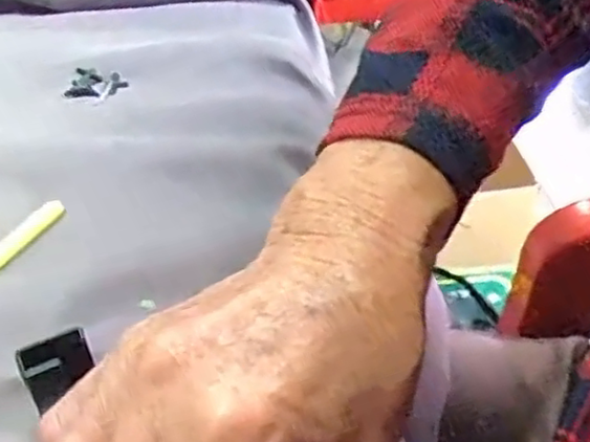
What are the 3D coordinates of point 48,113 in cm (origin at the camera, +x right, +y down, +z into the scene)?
(-14.8, -6.5, 42.6)

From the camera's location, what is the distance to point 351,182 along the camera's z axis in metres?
0.222

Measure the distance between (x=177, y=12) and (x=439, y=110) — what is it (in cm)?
33.0

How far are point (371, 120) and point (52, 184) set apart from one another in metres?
0.197

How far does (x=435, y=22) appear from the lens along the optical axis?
0.839ft

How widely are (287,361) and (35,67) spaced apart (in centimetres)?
36.3

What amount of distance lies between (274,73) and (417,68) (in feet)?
0.696

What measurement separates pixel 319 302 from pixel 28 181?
23.2cm

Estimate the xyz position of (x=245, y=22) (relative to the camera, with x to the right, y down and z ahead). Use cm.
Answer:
(-3.4, -13.9, 49.9)

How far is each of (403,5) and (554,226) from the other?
0.192 meters

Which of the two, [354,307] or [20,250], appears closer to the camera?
[354,307]

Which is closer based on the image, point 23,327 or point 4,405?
point 4,405

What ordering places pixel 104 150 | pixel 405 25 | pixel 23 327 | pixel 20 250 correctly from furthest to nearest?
pixel 104 150
pixel 20 250
pixel 23 327
pixel 405 25

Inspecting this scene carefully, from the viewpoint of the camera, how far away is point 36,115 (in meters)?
0.421

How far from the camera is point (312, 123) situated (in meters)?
0.393

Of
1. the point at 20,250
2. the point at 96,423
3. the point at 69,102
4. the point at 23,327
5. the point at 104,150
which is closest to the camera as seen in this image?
the point at 96,423

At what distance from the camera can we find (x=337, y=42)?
1.584m

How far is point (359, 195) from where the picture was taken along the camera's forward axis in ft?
0.716

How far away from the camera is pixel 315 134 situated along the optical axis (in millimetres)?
383

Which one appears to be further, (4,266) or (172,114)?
(172,114)

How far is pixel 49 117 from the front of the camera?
1.378 ft

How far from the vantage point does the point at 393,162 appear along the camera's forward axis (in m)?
0.222

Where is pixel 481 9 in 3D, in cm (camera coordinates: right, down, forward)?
(6.6, -7.4, 25.3)
